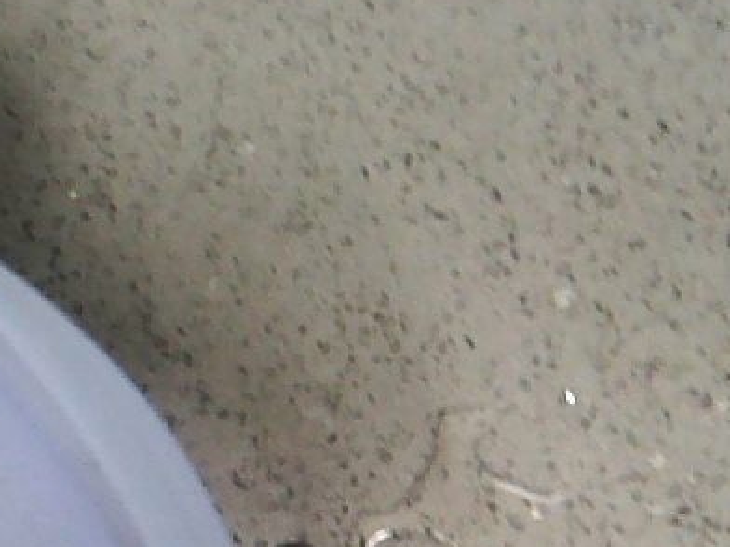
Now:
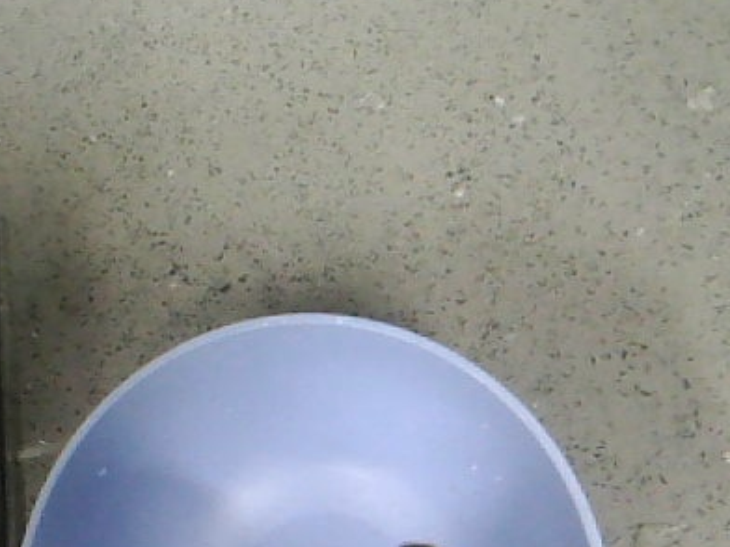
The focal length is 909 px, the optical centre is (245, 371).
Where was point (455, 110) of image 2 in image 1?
out of view
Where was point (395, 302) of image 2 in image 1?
[72, 109]
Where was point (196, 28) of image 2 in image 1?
out of view
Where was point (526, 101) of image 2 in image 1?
out of view
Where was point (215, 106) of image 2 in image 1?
out of view
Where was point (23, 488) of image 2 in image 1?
out of view
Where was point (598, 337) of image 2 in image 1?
[371, 137]
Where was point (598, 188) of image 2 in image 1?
out of view
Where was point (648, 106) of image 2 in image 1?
out of view
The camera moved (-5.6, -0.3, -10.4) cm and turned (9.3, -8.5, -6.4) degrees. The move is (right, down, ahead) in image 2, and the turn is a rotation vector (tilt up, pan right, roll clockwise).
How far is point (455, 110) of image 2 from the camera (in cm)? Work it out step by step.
In image 1: out of view, so can't triangulate
Depth by eye: about 34.5 cm
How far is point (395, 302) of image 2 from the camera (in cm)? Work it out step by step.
In image 1: (72, 109)
Lens distortion: small
Corrected for the turn = (72, 109) rotated by (-9.3, 8.5, 6.4) degrees = (233, 256)
Parallax in x = 233 - 395 = -162 px
Pixels from centre = 233 - 245 = -12 px
Depth = (focal length * move right - pixels from centre * move ahead) / parallax = (909 * (-5.6) - (-12) * (-10.4)) / (-162) = (-5090.4 - 124.8) / (-162) = -5215.2 / (-162) = 32.2 cm
